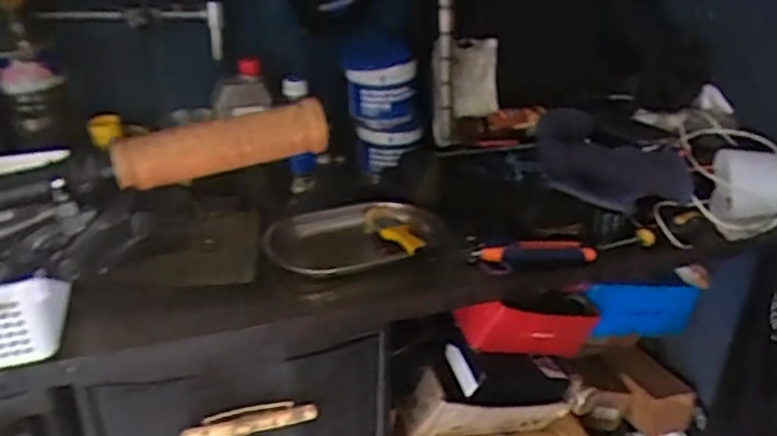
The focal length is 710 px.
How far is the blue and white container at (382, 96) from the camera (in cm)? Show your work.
Opposite edges: (374, 34), (395, 166)
Real span ≈ 19.6 cm
Span in the image = √((395 - 374)² + (166 - 34)²) = 134 px
Distance from the camera = focal length · real span / span in the image = 710 · 19.6 / 134 = 103.9 cm
